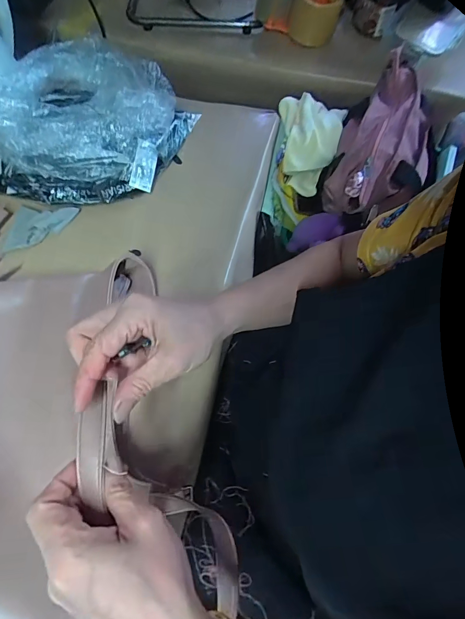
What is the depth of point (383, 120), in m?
0.551
